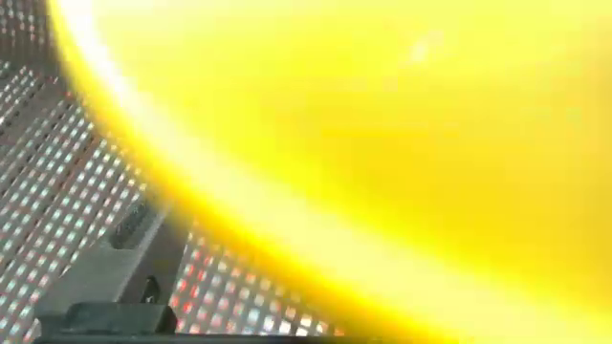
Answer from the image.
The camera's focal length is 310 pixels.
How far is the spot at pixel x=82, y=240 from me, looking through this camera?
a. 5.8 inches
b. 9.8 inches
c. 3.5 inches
b
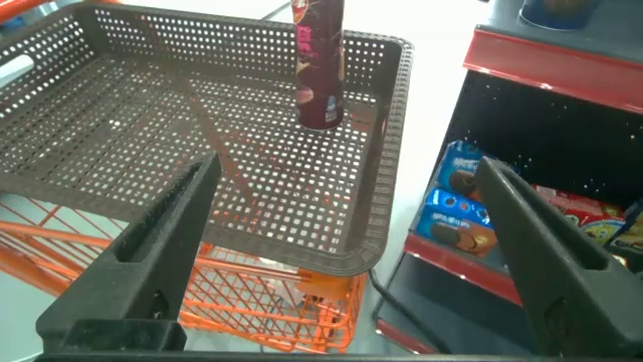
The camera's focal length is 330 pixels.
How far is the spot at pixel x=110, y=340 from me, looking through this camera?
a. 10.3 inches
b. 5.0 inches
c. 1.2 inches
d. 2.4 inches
d
